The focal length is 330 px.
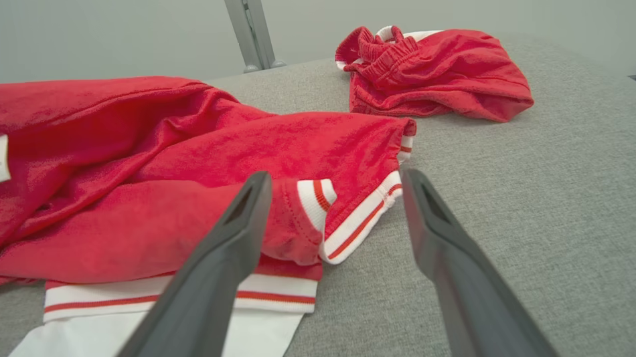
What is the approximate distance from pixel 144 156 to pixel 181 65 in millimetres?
615

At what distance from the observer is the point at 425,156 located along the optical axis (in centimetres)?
25.1

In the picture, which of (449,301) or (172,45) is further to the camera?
(172,45)

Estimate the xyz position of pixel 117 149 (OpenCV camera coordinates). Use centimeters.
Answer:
(-15.0, -2.2, 24.7)

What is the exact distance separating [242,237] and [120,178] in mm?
198

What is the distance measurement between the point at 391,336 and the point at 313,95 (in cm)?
24.7

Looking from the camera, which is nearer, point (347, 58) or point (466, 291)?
point (466, 291)

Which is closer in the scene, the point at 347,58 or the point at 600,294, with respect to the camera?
the point at 600,294

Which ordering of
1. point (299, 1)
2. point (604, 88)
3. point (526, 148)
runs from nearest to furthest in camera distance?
point (526, 148) → point (604, 88) → point (299, 1)

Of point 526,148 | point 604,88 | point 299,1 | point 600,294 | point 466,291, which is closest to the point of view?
point 466,291

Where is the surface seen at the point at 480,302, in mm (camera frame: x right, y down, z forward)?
(32, 24, 66)

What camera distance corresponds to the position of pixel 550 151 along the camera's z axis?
241 mm

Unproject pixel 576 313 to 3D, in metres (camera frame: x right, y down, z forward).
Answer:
(0.128, 0.067, 0.163)

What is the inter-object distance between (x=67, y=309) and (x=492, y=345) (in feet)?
0.720

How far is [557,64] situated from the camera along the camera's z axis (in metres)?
0.345

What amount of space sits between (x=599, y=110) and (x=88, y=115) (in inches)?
15.83

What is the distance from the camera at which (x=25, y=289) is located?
0.218m

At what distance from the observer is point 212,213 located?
0.158 m

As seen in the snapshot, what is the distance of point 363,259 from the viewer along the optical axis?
0.650 feet

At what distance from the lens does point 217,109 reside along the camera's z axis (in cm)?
27.9

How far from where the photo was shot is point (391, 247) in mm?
201

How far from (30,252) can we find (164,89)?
136mm

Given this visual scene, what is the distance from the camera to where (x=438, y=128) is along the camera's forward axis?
10.81 inches
